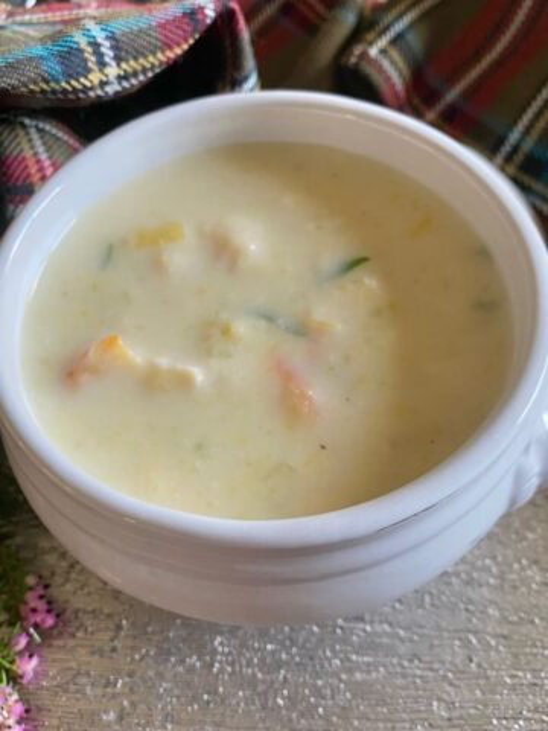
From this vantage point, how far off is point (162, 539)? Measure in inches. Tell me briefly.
Looking through the camera, point (162, 539) is about 13.6 in away.
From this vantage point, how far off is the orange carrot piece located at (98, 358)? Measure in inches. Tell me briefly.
Looking through the camera, the orange carrot piece located at (98, 358) is about 14.9 in away.
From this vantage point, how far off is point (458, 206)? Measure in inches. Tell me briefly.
Looking through the camera, point (458, 206) is about 16.4 in away.
